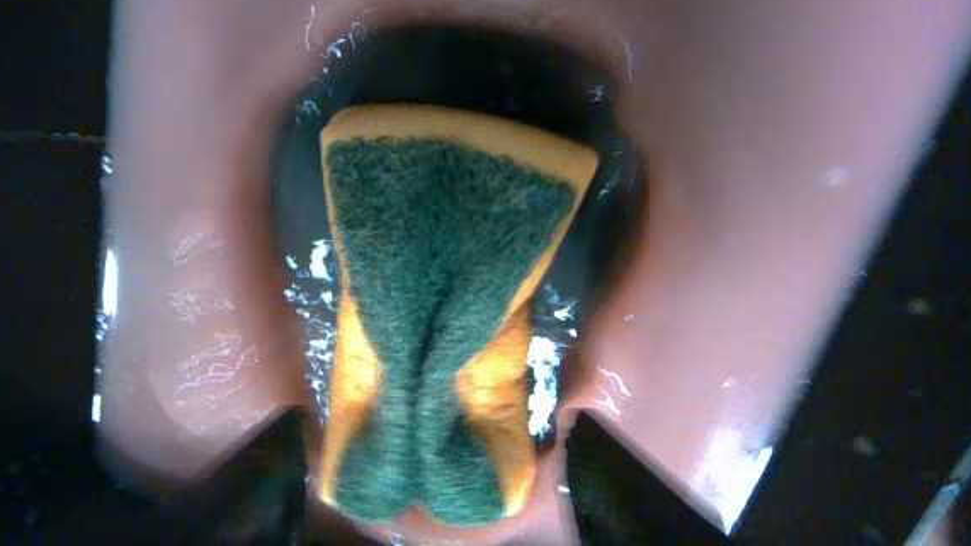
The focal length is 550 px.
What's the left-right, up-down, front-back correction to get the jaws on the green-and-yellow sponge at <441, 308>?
right 2 mm, up 17 mm, forward 14 mm
